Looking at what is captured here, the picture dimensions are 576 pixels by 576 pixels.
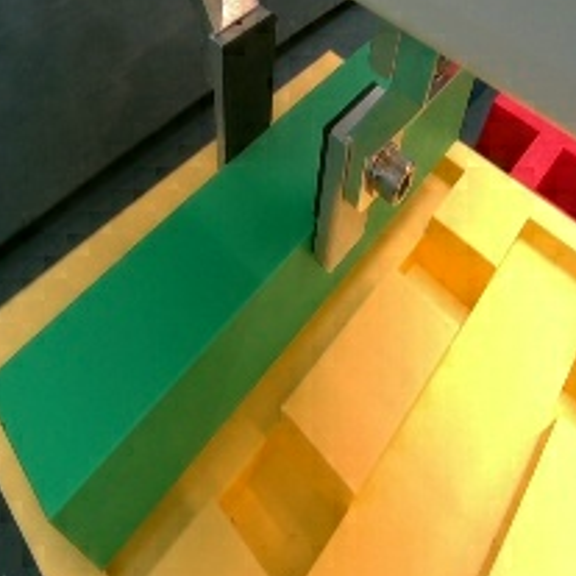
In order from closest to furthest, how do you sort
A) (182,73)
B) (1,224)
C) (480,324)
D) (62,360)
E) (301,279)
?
(62,360)
(301,279)
(480,324)
(1,224)
(182,73)

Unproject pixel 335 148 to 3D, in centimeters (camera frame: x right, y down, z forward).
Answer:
(1.1, -2.6, 10.8)

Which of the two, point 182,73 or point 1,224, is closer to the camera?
point 1,224

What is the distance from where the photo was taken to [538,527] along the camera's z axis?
144 millimetres

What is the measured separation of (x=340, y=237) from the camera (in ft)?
0.419

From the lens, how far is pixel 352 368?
0.540 ft

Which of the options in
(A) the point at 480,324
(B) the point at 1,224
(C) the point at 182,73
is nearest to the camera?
(A) the point at 480,324

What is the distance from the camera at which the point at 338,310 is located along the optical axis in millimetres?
191

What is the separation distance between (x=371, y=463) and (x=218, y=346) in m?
0.065

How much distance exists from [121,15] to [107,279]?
20.8 cm

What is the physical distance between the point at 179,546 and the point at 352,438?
0.204ft

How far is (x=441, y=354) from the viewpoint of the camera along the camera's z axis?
0.171 metres

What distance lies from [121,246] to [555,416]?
0.191 m

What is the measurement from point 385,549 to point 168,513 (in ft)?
0.238

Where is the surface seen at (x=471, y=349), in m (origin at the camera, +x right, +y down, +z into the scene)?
(0.075, 0.019, 0.184)

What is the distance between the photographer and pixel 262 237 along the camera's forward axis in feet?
0.429

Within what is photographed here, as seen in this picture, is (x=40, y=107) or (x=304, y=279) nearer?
(x=304, y=279)

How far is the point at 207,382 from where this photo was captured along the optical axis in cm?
12.0

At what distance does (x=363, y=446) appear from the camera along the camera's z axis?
0.151m

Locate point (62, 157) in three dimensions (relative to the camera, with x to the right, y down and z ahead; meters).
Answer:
(-0.136, -0.060, 0.254)

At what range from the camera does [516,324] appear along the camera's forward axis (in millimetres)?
192

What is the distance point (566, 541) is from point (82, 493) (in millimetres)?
144

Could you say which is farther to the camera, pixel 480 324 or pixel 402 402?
pixel 480 324
